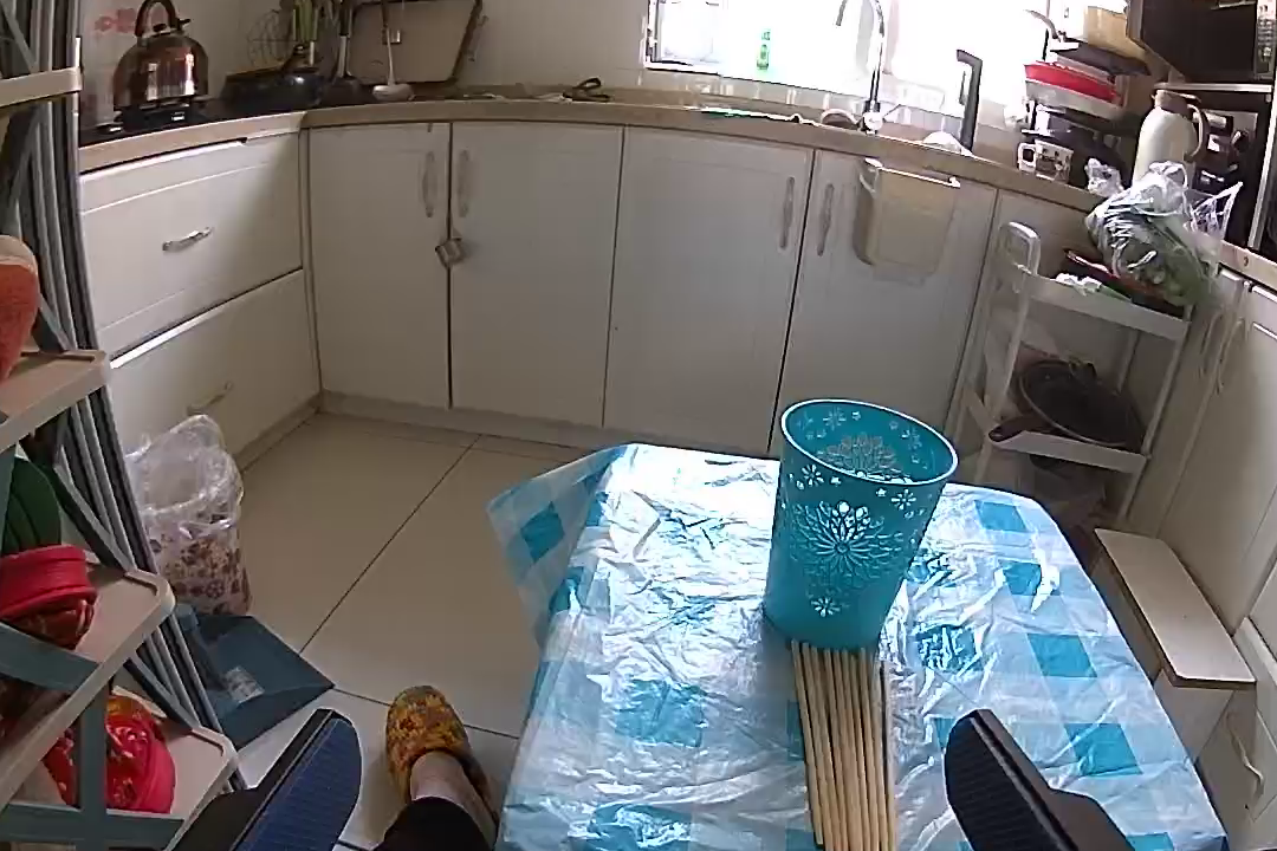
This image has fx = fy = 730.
Q: Determine the physical width of the teal basket. In mm, please.
A: About 106 millimeters
Q: If you measured the teal basket with a tape, what would you get along its longest side? In mm, please.
A: About 191 millimeters
Q: Compute the depth of the teal basket in camera coordinates. In mm, please.
A: About 455 millimeters
Q: Next, the distance between the kettle near x=163, y=67 and the teal basket near x=879, y=505. In mm, please.
A: About 1640 millimeters
